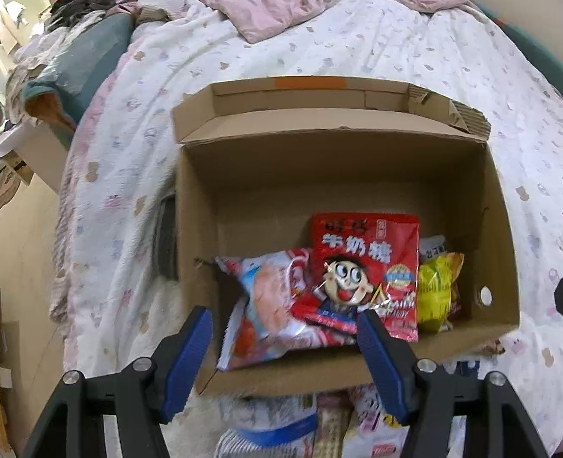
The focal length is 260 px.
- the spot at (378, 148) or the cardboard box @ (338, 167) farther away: the cardboard box @ (338, 167)
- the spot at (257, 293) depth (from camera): 19.6 cm
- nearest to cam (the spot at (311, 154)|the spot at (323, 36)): the spot at (311, 154)
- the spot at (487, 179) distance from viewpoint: 19.6 cm
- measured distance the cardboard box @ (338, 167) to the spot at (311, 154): 4.0 cm
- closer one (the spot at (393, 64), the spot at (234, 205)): the spot at (234, 205)
